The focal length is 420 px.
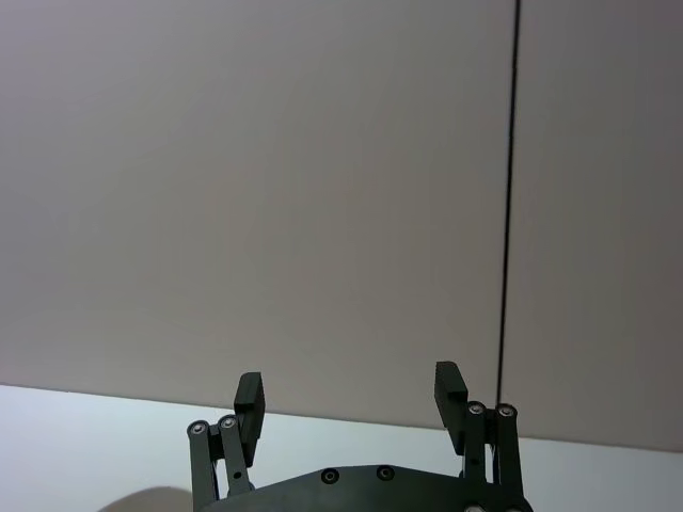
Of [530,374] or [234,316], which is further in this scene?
[234,316]

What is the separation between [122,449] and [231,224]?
0.30 meters

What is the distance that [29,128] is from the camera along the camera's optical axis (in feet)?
1.59

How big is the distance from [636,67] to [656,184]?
0.09 m

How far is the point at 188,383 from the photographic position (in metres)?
0.57

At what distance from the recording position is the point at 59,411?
0.56 metres

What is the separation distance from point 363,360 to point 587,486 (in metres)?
0.25

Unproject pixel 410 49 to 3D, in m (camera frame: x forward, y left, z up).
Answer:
(0.357, -0.060, 0.177)

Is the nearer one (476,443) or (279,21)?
(476,443)

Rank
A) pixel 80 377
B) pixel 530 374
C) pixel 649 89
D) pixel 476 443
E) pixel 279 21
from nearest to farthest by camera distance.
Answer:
pixel 476 443 < pixel 649 89 < pixel 279 21 < pixel 530 374 < pixel 80 377

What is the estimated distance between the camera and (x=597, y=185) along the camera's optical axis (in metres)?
0.35

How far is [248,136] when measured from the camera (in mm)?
424

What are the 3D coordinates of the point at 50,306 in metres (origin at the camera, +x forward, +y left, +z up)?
(0.580, 0.404, -0.070)

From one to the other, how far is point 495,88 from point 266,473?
446mm

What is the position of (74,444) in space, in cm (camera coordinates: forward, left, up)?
(50.0, 32.0, -22.6)

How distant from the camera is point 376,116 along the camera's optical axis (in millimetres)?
384

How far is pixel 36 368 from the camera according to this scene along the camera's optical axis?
0.63 meters

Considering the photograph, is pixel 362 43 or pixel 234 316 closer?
pixel 362 43

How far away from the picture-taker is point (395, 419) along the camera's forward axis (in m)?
0.50

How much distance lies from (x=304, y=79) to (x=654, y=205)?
32.2cm

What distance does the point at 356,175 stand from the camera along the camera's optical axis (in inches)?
16.06

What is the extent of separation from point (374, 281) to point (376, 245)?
39 mm

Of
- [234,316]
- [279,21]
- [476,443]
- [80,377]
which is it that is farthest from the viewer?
[80,377]
